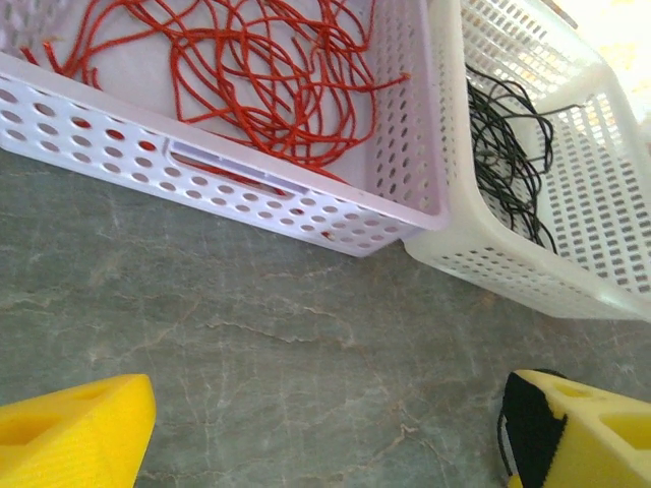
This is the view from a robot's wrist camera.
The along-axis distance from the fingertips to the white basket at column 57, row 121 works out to 0.12 m.
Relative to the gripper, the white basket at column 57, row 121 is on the left.
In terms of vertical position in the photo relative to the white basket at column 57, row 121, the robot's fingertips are further down.
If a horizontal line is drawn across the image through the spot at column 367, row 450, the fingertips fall above it.
